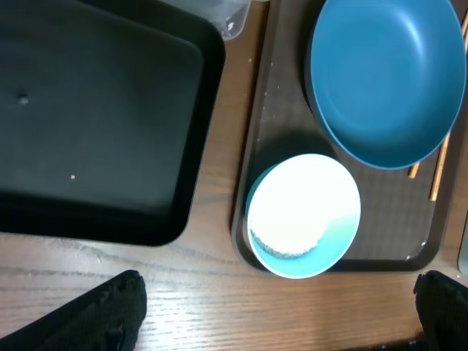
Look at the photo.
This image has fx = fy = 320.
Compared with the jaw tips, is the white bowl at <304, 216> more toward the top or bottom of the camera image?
The white bowl at <304, 216> is nearer the top of the camera image than the jaw tips.

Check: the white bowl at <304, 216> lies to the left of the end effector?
no

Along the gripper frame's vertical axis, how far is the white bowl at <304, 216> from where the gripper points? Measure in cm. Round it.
In gripper coordinates, the vertical correction needed to align with the white bowl at <304, 216> is 11 cm down.

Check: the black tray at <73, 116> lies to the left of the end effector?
yes

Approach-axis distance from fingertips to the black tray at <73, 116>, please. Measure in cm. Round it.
Counting only the direction the gripper points, the black tray at <73, 116> is ahead of the jaw tips by 18 cm.

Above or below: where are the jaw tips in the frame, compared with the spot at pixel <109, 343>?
The jaw tips appear above the spot at pixel <109, 343> in the frame.

